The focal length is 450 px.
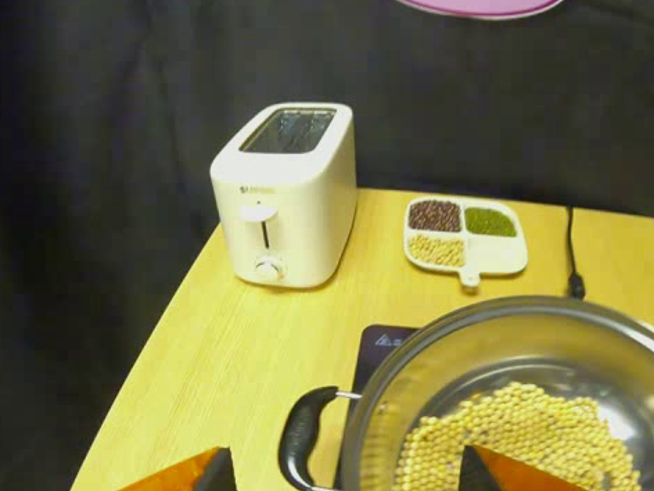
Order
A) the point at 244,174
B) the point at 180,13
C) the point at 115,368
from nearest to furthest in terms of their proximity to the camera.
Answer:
the point at 244,174 < the point at 180,13 < the point at 115,368

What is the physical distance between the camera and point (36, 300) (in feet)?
1.61

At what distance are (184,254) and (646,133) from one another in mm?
747

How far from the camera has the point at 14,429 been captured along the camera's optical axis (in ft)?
1.45

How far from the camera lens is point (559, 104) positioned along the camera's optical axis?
486 millimetres

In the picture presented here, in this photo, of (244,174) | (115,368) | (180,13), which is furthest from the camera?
(115,368)

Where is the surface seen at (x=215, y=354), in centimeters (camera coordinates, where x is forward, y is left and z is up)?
(43.3, 11.6, -12.5)

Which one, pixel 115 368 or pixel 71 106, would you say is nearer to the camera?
pixel 71 106

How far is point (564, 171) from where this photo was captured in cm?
54.7

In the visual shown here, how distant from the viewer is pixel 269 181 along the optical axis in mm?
414

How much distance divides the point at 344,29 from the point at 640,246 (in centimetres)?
53.8

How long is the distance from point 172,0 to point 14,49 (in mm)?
225

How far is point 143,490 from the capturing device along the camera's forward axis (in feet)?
0.30

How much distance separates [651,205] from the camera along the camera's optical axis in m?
0.54

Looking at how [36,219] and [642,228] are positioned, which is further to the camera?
[642,228]

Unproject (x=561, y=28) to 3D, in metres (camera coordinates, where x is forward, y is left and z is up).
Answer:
(0.420, -0.276, 0.305)

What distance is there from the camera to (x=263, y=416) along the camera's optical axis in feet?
1.22

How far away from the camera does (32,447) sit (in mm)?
467

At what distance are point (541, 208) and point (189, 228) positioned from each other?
1.864ft

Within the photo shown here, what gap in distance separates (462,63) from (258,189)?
0.31 meters

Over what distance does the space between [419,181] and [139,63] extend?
44.6cm

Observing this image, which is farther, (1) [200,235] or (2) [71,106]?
(1) [200,235]

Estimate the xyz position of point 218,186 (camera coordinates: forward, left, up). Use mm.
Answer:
(430, 109, 68)
